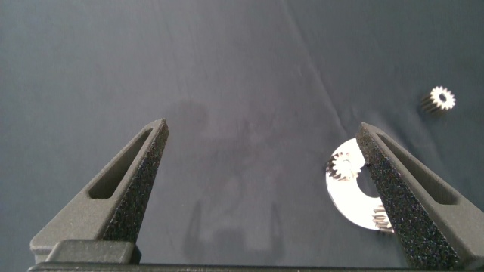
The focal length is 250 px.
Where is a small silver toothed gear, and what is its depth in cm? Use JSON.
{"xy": [439, 101], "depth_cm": 40.7}
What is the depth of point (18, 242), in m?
0.308
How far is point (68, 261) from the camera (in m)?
0.057
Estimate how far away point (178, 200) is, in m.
0.343
